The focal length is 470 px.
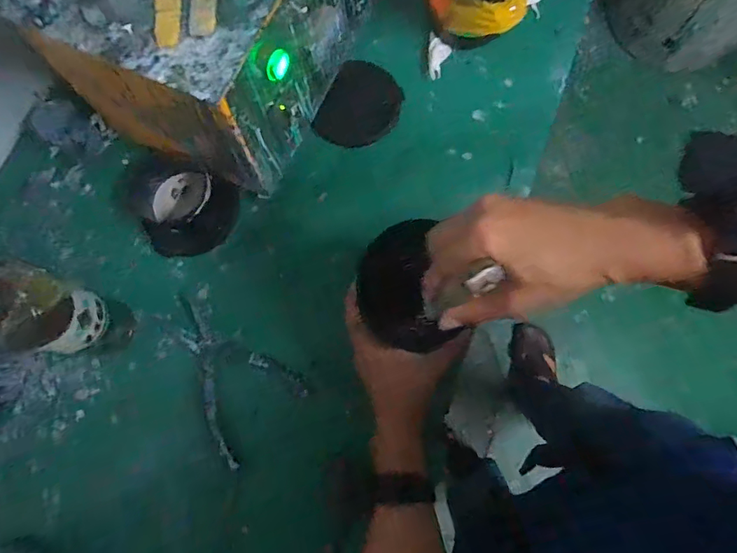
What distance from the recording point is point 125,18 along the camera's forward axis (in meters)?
0.376

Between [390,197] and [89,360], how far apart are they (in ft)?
1.351

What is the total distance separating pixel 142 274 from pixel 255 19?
33.1 centimetres

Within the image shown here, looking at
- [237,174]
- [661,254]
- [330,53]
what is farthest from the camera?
[237,174]

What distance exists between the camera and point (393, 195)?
62.8 centimetres

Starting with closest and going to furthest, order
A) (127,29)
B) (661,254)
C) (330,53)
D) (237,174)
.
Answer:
(661,254) → (127,29) → (330,53) → (237,174)

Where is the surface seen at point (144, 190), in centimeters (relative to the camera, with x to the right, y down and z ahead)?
(-28.6, -11.1, 58.7)

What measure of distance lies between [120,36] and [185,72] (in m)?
0.067

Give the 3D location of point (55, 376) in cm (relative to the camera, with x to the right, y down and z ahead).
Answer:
(-35.0, 11.0, 52.8)

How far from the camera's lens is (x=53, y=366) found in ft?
1.745

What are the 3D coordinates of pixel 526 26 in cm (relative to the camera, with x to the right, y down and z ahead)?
(22.7, -36.0, 64.6)

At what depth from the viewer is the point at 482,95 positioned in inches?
24.26

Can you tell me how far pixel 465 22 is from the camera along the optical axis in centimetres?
55.7

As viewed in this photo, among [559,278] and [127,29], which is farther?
[127,29]

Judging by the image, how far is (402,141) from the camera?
2.013 feet

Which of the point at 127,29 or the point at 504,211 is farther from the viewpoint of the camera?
the point at 127,29

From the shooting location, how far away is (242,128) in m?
0.434

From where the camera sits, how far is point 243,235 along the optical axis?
59.0 cm

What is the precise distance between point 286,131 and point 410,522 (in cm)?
42.4

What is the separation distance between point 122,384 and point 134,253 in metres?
0.154

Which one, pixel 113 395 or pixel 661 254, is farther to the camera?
pixel 113 395

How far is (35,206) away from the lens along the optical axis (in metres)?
0.591

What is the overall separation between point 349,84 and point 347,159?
98mm
